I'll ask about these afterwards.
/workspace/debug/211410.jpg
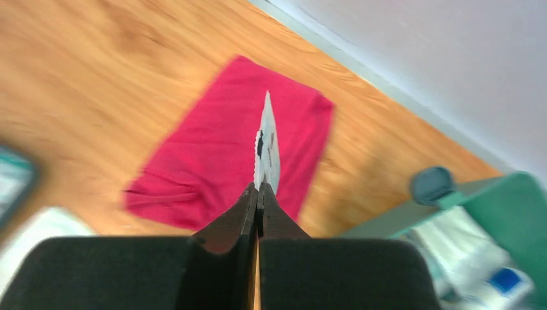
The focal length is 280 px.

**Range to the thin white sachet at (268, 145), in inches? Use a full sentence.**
The camera is separated from the thin white sachet at (268, 145) by 5.9 in.

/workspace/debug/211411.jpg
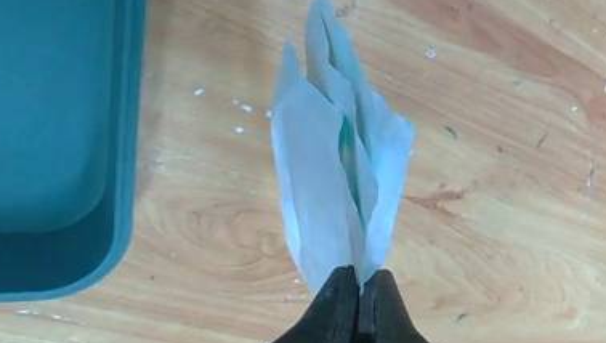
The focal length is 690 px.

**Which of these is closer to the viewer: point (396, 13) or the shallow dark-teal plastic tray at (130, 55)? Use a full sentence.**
Of the shallow dark-teal plastic tray at (130, 55) and point (396, 13), the one nearer the lens is the shallow dark-teal plastic tray at (130, 55).

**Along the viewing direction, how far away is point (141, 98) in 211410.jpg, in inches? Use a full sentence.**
Along the camera's viewing axis, point (141, 98) in 211410.jpg is 14.0 in out.

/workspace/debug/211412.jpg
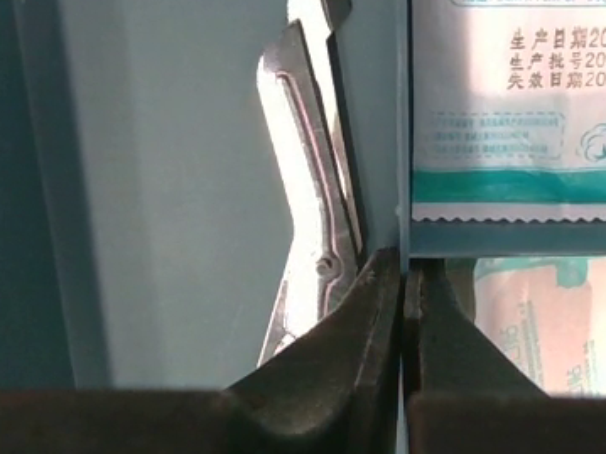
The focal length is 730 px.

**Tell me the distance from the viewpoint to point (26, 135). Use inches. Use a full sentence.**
The picture puts point (26, 135) at a depth of 5.9 in.

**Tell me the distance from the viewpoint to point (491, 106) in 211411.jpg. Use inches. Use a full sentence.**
The scene depth at point (491, 106) in 211411.jpg is 9.6 in.

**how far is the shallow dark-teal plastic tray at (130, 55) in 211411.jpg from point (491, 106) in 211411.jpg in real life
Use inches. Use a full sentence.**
The shallow dark-teal plastic tray at (130, 55) in 211411.jpg lies at a distance from point (491, 106) in 211411.jpg of about 5.1 in.

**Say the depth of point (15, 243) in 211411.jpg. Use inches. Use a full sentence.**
Judging by eye, point (15, 243) in 211411.jpg is 8.4 in from the camera.

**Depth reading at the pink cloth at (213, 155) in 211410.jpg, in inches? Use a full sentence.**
From where the picture was taken, the pink cloth at (213, 155) in 211410.jpg is about 13.1 in away.

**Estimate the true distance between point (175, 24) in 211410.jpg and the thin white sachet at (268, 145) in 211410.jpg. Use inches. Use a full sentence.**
The distance separating point (175, 24) in 211410.jpg and the thin white sachet at (268, 145) in 211410.jpg is roughly 12.8 in.

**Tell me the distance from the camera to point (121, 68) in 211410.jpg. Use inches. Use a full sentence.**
From the lens, point (121, 68) in 211410.jpg is about 14.2 in away.

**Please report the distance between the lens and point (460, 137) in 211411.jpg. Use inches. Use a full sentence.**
The picture puts point (460, 137) in 211411.jpg at a depth of 9.7 in.

